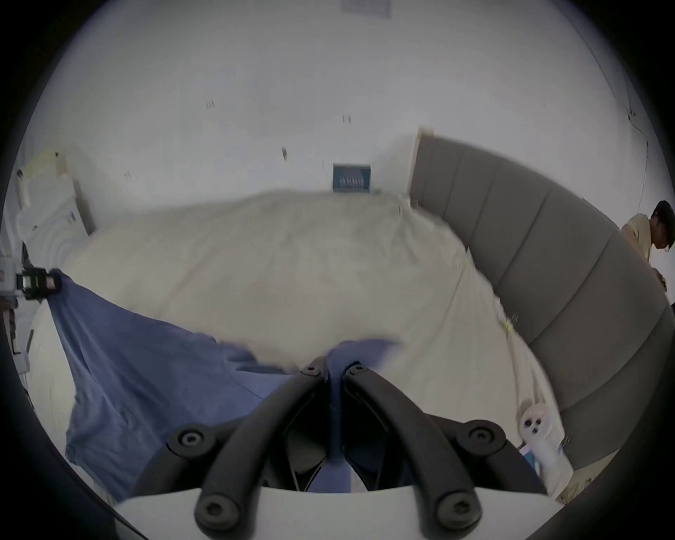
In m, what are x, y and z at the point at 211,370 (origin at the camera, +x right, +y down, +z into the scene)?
(-0.184, 0.145, 0.229)

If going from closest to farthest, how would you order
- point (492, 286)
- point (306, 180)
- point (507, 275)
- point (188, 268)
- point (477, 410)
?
point (477, 410)
point (507, 275)
point (492, 286)
point (188, 268)
point (306, 180)

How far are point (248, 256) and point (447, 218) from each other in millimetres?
585

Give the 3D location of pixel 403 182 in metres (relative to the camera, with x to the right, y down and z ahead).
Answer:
(0.331, -0.441, 0.910)

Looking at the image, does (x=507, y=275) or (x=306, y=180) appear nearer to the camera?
(x=507, y=275)

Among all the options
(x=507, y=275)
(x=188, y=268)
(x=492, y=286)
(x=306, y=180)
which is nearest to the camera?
(x=507, y=275)

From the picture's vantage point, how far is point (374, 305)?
356mm

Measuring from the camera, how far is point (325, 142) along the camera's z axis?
29.96 inches

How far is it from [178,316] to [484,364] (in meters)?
0.57

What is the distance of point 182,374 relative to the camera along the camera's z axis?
0.21 m

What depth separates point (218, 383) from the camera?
0.709ft

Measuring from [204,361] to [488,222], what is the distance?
0.63 meters

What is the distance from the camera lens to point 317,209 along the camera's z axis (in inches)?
26.50

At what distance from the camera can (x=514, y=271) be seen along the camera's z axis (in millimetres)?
308

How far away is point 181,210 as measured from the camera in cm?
73.3

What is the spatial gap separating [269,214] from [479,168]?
65.6 cm

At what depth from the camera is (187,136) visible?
0.61 metres

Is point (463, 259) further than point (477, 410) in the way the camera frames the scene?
Yes

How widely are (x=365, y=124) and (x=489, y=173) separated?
0.60 m

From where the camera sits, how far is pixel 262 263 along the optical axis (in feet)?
1.45

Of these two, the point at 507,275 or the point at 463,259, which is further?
the point at 463,259

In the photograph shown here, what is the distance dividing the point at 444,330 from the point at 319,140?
850 mm

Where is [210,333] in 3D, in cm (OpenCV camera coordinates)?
(-22.5, 11.1, 29.7)
